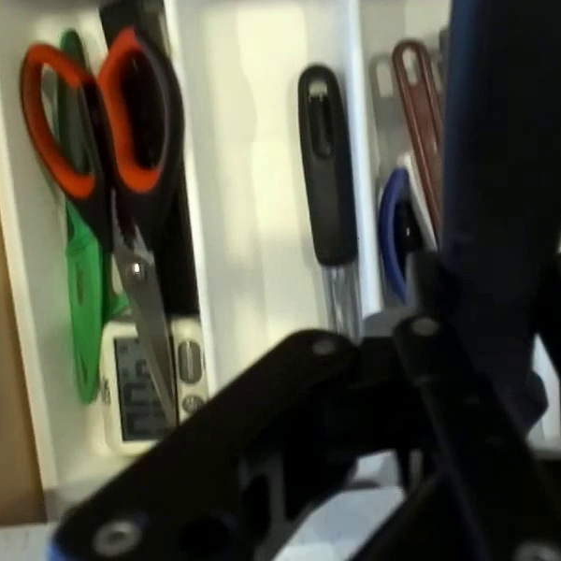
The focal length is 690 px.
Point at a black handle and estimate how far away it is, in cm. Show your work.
Pixel: (323, 104)
Edges: (318, 64), (335, 265)
Span in pixels = sqrt((335 - 318)^2 + (265 - 64)^2) = 202 px
Actual span ≈ 11.4 cm
Depth = focal length * actual span / span in pixels = 690 * 11.4 / 202 = 38.9 cm
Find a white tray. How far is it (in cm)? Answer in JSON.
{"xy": [285, 10], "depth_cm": 37.4}
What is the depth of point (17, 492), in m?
0.356
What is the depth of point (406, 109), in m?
0.376
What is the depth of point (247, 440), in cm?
9.6
